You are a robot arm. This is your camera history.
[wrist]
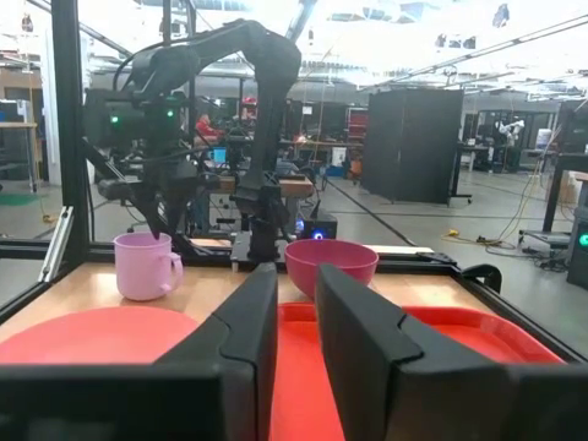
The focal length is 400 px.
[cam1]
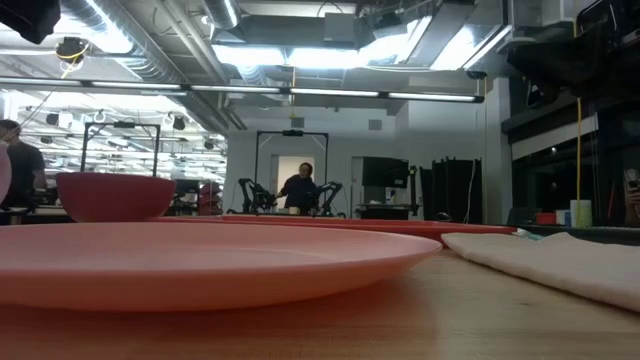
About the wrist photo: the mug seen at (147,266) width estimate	10.4 cm
